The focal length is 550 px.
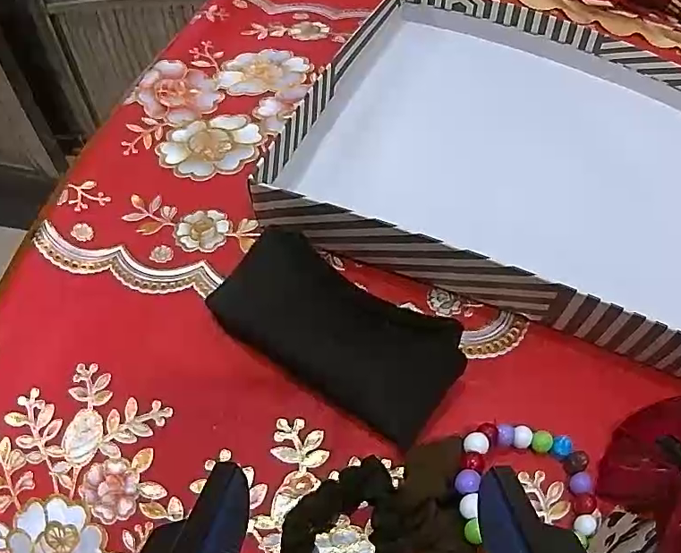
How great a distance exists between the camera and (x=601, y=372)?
9.17 inches

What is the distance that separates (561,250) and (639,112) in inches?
6.10

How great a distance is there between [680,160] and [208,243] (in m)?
0.297

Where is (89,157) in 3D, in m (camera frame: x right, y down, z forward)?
(-0.149, -0.075, 0.303)

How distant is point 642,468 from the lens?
18.9 centimetres

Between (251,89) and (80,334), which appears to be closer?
(80,334)

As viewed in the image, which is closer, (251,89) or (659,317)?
(659,317)

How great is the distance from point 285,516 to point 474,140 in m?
0.231

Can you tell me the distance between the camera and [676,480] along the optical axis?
0.175m

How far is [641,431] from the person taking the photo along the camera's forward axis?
0.204 metres

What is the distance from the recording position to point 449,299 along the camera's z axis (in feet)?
0.841

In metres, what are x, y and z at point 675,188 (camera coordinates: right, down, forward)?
(0.205, -0.061, 0.294)

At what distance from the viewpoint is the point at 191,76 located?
1.158ft

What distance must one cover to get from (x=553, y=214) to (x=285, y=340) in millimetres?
160

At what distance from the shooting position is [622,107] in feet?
1.099

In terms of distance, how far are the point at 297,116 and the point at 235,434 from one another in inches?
6.31

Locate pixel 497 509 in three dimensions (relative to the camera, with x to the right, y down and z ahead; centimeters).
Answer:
(3.2, 4.7, 10.2)

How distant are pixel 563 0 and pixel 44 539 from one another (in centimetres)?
53.5

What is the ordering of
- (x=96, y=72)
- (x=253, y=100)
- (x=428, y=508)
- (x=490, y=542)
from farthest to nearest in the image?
(x=96, y=72), (x=253, y=100), (x=428, y=508), (x=490, y=542)

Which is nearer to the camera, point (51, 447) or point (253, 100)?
point (51, 447)

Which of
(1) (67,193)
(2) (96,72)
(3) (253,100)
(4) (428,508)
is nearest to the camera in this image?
(4) (428,508)

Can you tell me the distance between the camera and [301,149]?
299 mm

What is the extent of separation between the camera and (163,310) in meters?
0.258
